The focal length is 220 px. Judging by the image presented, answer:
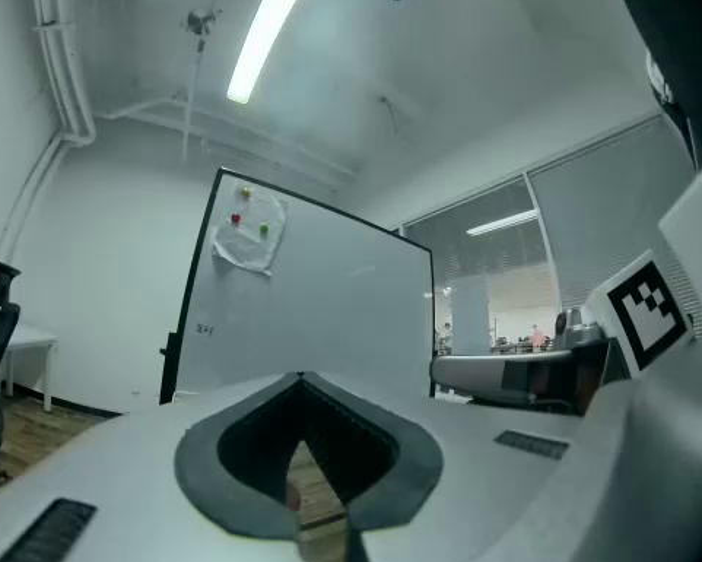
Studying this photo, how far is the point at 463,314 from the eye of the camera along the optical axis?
1810mm

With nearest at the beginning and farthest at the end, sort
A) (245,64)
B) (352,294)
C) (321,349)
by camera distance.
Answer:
(321,349) → (352,294) → (245,64)

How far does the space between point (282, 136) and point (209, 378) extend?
9.642 ft

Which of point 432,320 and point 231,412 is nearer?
point 231,412

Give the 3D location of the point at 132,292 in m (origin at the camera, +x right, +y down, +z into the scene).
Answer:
(-2.029, 0.148, 1.439)

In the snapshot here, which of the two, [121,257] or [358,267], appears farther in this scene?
[121,257]

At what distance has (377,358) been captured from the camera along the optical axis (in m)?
0.918

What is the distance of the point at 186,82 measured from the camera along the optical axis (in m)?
1.395

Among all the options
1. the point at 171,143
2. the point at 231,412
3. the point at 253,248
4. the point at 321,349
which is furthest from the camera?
the point at 171,143

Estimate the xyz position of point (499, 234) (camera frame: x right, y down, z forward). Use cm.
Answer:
(125.4, -36.6, 171.6)

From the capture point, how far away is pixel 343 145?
271.5cm

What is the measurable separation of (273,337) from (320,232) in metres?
0.430

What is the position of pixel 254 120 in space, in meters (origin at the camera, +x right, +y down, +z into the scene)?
(-1.100, -1.988, 2.119)

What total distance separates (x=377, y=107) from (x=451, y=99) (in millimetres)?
884

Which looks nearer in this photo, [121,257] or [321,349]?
[321,349]

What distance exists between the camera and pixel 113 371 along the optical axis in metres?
1.208

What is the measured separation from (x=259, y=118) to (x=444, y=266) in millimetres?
2669

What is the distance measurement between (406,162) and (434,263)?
1.322 meters

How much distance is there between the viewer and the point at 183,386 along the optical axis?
18.14 inches

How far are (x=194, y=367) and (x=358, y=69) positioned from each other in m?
2.761

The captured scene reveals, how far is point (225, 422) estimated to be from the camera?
0.058m

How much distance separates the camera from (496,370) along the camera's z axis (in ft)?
0.438

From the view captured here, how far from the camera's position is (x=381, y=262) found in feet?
3.370
